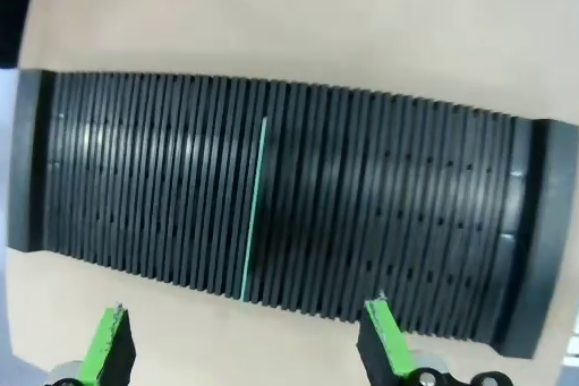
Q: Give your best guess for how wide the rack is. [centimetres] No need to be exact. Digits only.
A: 18
